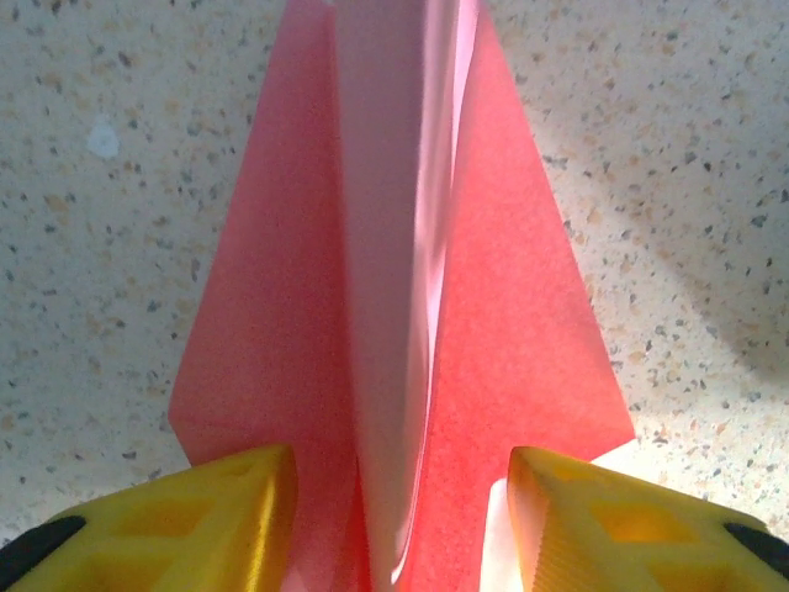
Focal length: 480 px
### Can you tell me the distance from the gripper's fingers to the paper at (392, 197)? Tell me briefly.
roughly 62 mm

